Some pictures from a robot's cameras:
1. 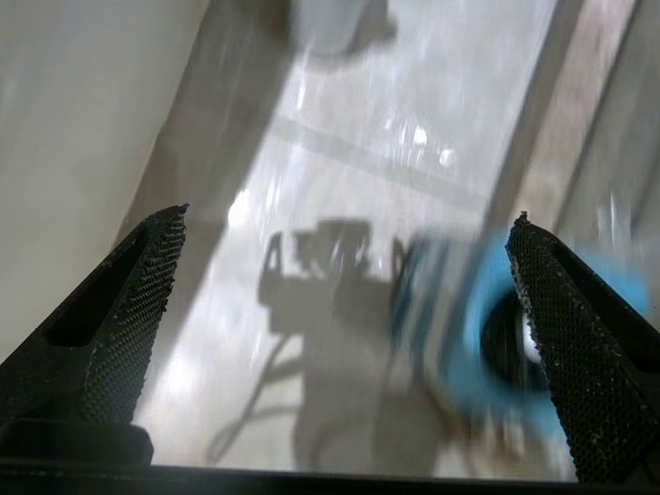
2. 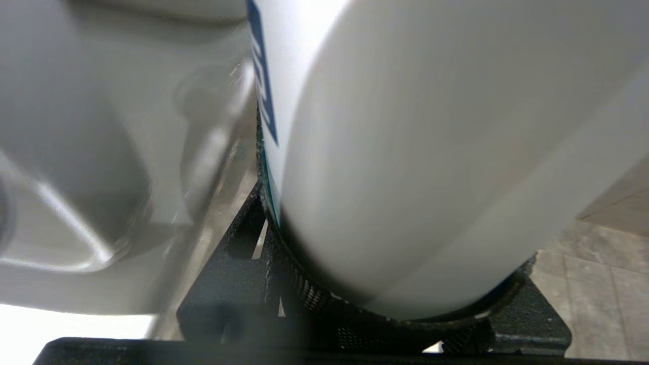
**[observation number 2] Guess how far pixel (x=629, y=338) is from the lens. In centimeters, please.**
about 47.7 cm

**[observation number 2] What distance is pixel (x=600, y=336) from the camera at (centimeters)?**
about 47.2 cm

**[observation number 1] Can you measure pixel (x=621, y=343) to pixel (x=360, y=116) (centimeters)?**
about 33.6 cm

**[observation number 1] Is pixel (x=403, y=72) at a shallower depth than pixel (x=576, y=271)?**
no

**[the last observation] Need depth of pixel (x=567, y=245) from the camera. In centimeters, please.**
about 53.3 cm

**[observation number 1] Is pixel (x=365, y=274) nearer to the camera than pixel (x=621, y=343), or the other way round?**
pixel (x=621, y=343)

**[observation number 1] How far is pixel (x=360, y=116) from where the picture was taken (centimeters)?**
about 39.1 cm

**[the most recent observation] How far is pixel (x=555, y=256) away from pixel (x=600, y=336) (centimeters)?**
about 12.1 cm

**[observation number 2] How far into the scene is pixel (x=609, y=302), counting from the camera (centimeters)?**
about 49.9 cm

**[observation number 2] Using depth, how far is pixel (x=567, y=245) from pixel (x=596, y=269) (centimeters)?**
about 5.5 cm

